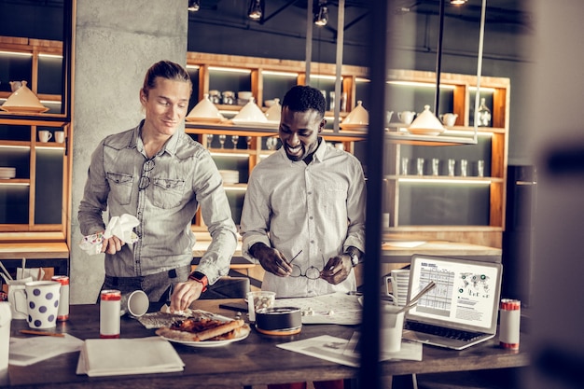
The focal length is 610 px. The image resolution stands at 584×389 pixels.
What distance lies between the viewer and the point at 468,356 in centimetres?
180

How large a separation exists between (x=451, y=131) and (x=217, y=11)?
3279 millimetres

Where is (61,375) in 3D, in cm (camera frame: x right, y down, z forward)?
(-56, 44, 147)

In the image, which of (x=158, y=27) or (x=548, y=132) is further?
(x=158, y=27)

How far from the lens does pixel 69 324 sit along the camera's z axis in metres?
2.03

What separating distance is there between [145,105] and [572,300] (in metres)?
2.34

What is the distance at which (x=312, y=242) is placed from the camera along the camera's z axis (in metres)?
2.63

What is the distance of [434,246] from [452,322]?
4378mm

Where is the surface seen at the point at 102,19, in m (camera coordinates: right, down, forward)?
(-1.24, -1.15, 3.98)

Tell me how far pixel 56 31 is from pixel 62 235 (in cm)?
258

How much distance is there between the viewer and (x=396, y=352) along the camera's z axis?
1.80 meters

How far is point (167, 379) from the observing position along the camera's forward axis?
149cm

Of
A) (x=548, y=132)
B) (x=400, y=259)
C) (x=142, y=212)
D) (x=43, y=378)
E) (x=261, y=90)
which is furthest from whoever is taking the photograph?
(x=261, y=90)

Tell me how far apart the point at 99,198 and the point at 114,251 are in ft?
1.55

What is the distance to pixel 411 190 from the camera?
26.6ft

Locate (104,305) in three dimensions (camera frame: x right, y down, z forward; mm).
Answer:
(-571, 337, 1847)

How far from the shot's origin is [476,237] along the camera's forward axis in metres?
7.84

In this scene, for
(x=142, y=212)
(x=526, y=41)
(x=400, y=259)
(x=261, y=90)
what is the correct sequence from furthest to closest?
(x=261, y=90) → (x=400, y=259) → (x=142, y=212) → (x=526, y=41)

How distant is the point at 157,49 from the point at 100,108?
0.56 metres

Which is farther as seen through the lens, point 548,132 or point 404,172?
point 404,172

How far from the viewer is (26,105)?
3920 mm

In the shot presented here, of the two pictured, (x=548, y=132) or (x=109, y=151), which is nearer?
(x=548, y=132)

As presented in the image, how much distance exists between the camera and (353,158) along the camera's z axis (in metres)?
2.83
